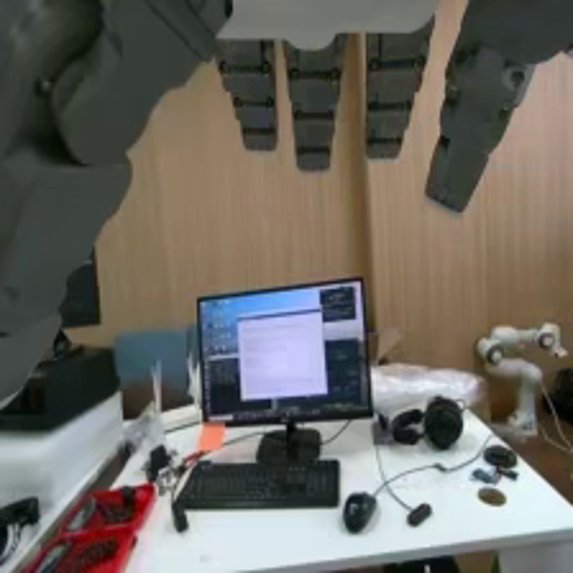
(1) Could you estimate how far the spot at [195, 459] is from the camera? (Unit: meters) Digits only.
Solution: 1.12
(2) the depth at the spot at [300, 456]? (Unit: meters) Digits only.
Solution: 1.05
(3) I need the actual distance from the spot at [203, 136] to the spot at [198, 116], not the on-screen one. (Unit: meters) Digits only.
Solution: 0.12
(4) Compute the depth of the spot at [494, 367] in camera coordinates. (Unit: meters) Digits only.
Solution: 2.42
(5) How far is the spot at [203, 136] from where the picture was taken? (Unit: meters) Digits only.
Solution: 2.58
(6) At what distance from the camera does the spot at [228, 180] appear? (Unit: meters) Digits only.
Solution: 2.60
(7) I'd like the distance from the camera to the spot at [198, 116]. (Unit: meters) Digits only.
Solution: 2.57
(8) For this image, determine the depth of the spot at [420, 246]. (Unit: meters) Digits only.
Solution: 2.48
